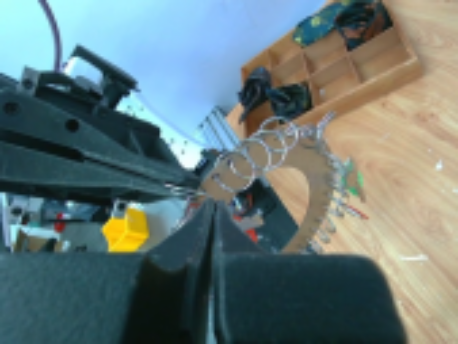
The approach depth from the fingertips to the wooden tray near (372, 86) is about 0.337 m.
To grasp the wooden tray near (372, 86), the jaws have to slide right.
